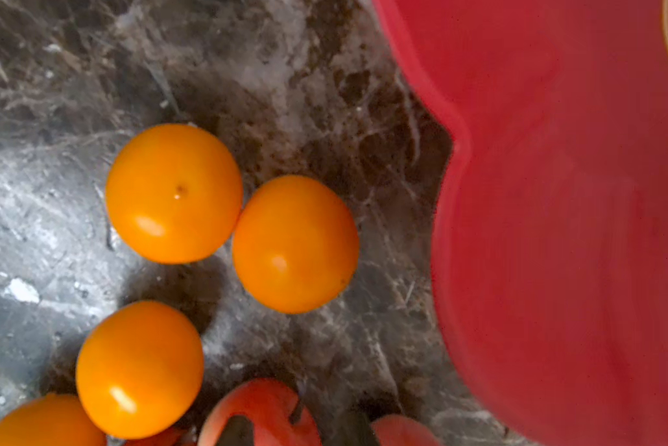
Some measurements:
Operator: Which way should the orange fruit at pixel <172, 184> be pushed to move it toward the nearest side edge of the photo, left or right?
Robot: left
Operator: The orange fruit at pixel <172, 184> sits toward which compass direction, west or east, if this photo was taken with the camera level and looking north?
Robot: west
